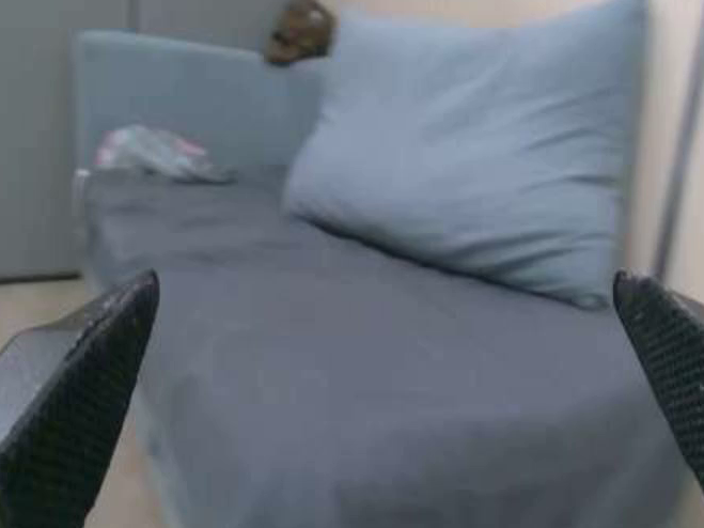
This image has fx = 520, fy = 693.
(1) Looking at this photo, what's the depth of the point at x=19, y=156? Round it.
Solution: ~57 inches
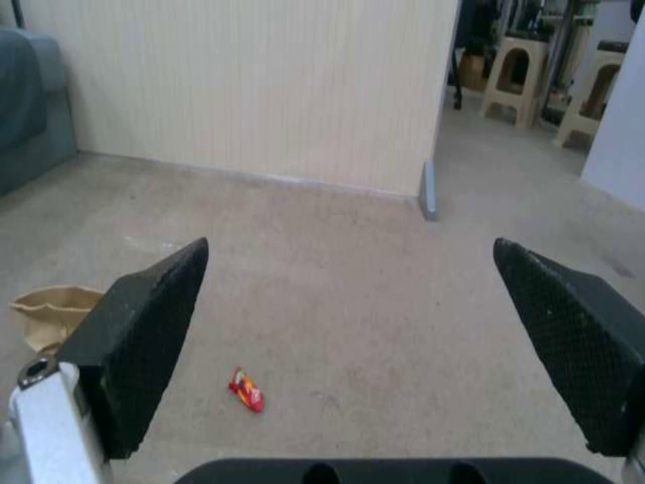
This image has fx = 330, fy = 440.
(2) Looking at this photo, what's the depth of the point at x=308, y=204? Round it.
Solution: ~41 inches
